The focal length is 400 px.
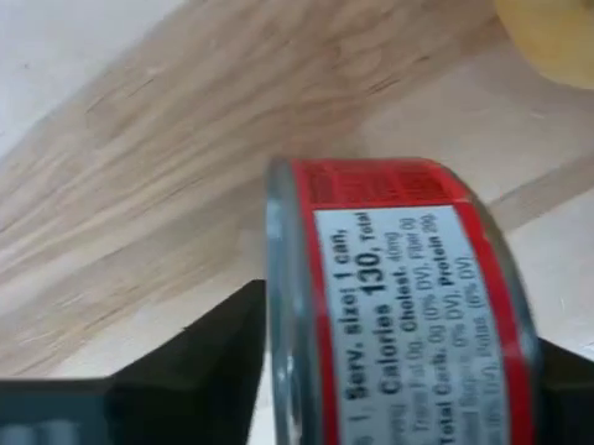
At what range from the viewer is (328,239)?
0.201 feet

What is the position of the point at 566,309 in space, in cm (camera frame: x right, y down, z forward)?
(10.4, 3.4, 15.1)

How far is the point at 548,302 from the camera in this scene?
148 millimetres

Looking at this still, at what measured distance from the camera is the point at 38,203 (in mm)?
110

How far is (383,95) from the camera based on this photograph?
0.336 feet

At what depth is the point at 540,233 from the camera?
13.1cm

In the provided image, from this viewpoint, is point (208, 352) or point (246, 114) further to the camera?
point (246, 114)

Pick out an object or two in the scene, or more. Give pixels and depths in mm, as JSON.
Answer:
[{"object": "small can", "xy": [402, 308], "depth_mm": 55}]

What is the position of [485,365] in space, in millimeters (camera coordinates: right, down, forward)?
(25, 19, 53)

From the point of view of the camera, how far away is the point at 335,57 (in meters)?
0.10

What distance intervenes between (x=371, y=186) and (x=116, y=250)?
0.08 metres

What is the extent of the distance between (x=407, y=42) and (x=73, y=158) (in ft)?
0.29

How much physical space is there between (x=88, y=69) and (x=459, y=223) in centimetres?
8.8

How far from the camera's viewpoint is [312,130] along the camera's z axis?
0.11m

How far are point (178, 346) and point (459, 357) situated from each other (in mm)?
45

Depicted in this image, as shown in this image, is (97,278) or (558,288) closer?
(97,278)

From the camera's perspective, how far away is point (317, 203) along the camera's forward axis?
67 millimetres

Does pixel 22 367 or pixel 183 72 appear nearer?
pixel 183 72
